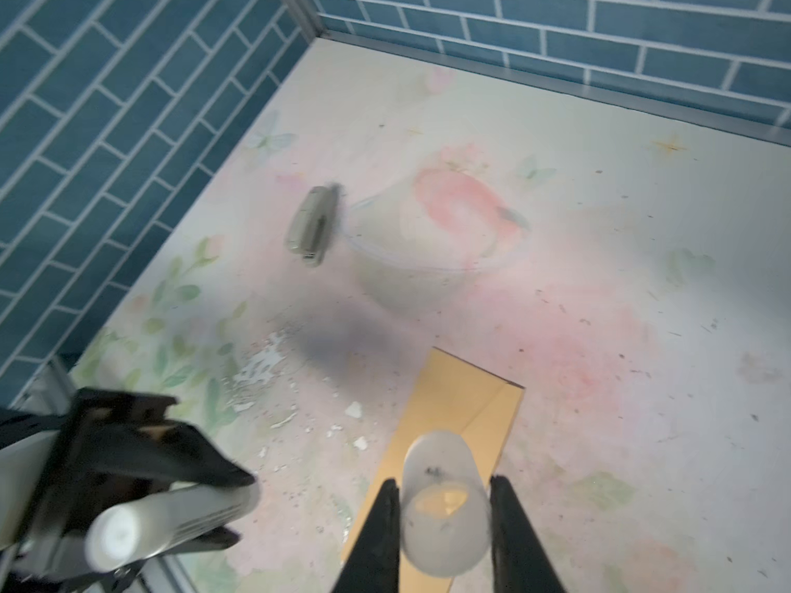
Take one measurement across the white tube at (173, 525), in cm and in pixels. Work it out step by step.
Real size ≈ 2.5 cm
Edge pixels: (161, 493), (180, 543)
Size in the image = sqrt((180 - 161)^2 + (543 - 493)^2) = 53 px
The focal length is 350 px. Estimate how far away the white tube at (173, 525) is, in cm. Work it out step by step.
Distance from the camera = focal length * real size / size in the image = 350 * 2.5 / 53 = 16.5 cm
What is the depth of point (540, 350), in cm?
36.8
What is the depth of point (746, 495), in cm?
28.3
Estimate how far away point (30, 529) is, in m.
0.179
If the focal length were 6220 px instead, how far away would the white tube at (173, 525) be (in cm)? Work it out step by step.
Distance from the camera = focal length * real size / size in the image = 6220 * 2.5 / 53 = 293.4 cm
